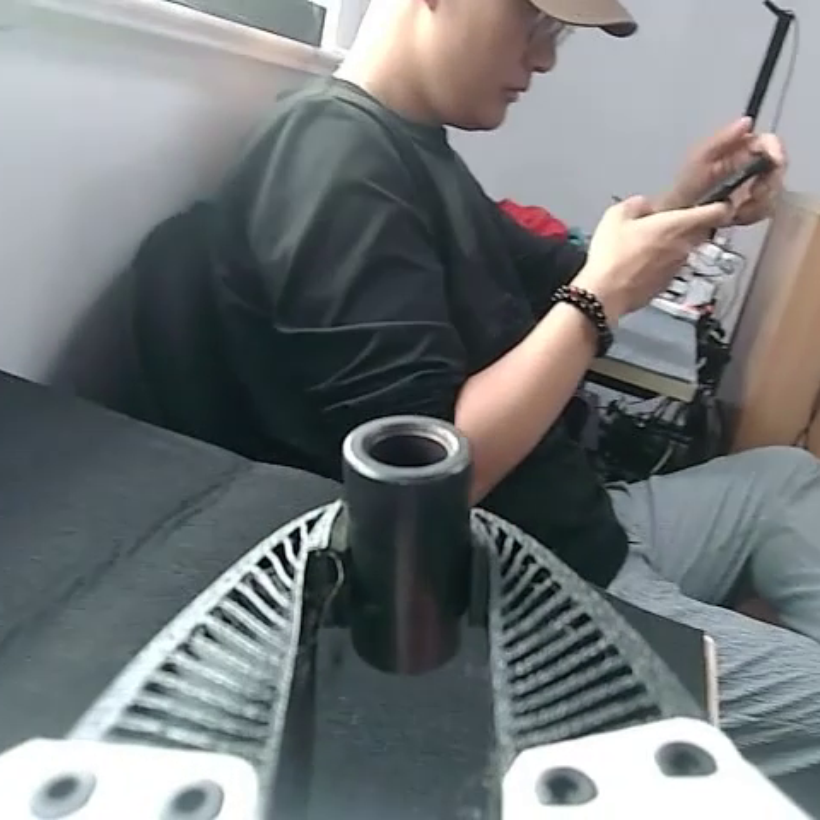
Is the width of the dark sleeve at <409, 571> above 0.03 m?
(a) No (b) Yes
a
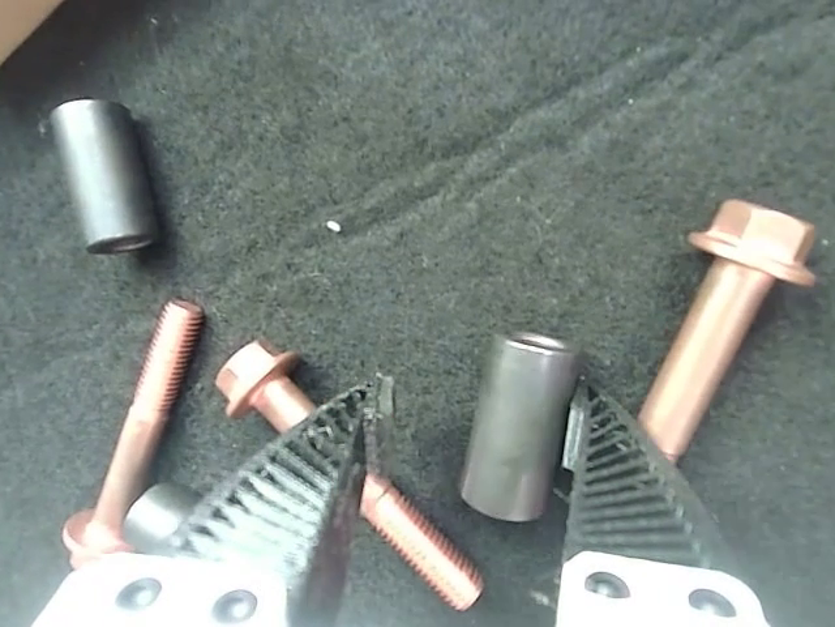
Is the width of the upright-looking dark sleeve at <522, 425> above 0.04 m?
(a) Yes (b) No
b
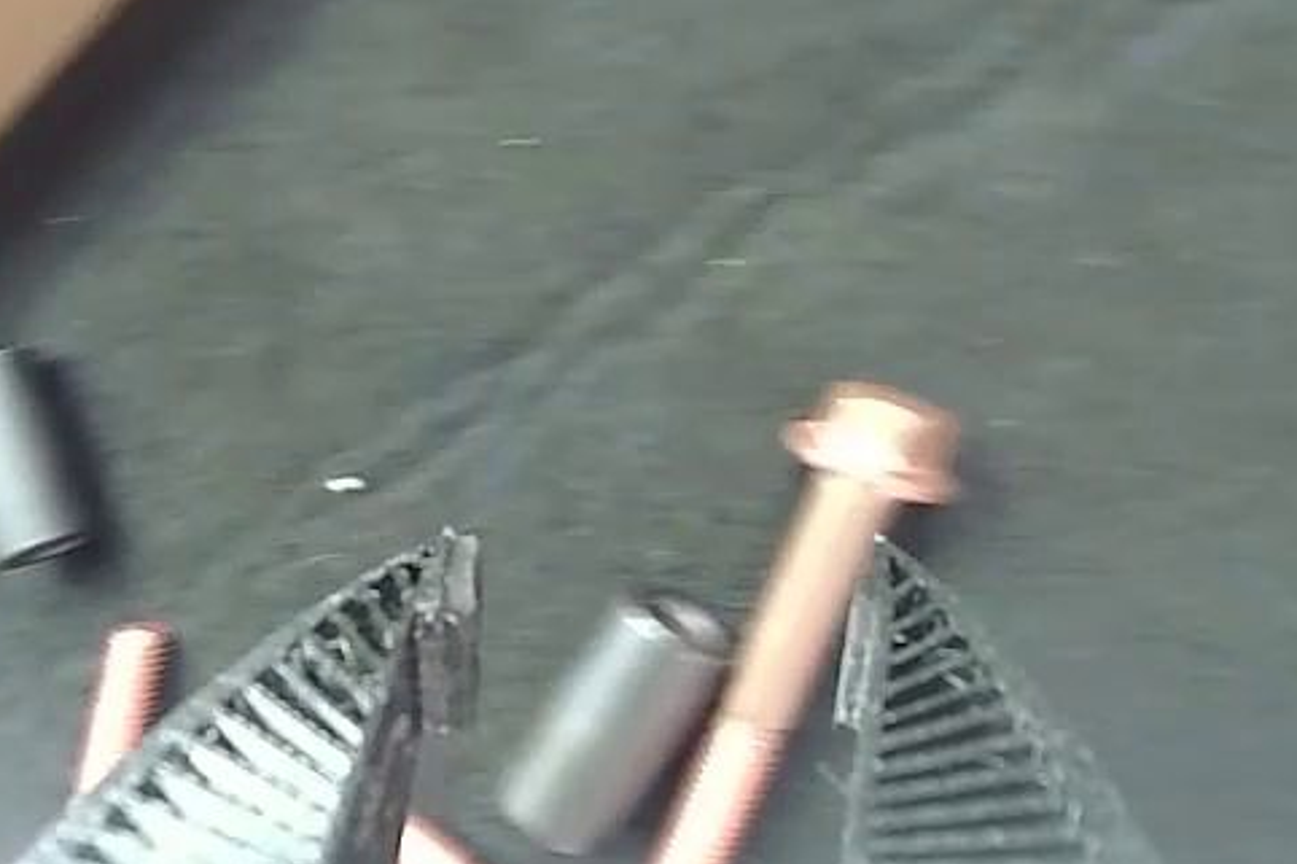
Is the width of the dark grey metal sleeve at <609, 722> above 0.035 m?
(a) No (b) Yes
a
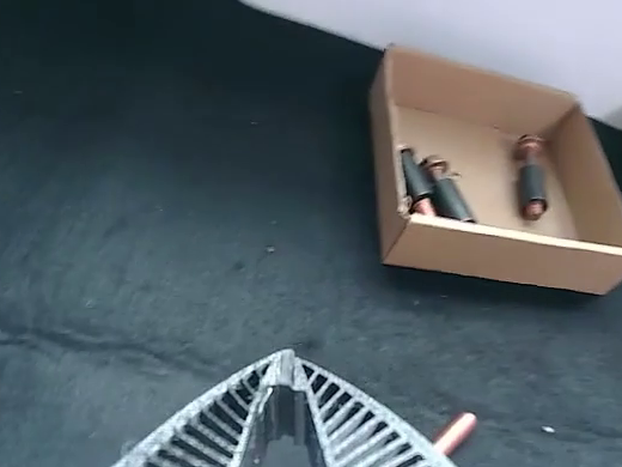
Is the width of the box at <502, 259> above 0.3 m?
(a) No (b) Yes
a
